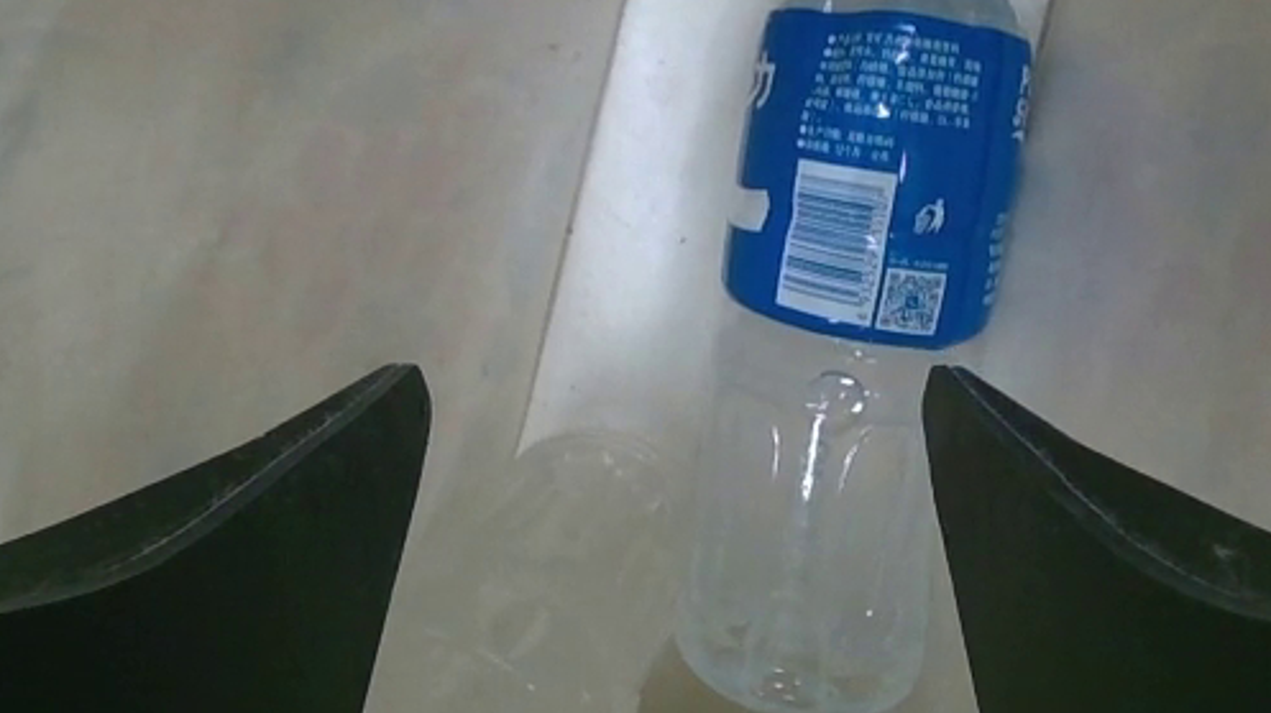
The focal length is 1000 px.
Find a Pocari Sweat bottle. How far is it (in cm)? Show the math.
Location: (893, 75)
Endpoints: (730, 237), (995, 283)
Apparent span = √((995 − 730)² + (283 − 237)²) = 269 px
Actual span ≈ 6.0 cm
Distance from the camera = focal length × actual span ÷ apparent span = 1000 × 6.0 ÷ 269 = 22.3 cm
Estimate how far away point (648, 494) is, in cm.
26.7
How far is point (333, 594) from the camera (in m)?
0.112
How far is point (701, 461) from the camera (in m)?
0.262
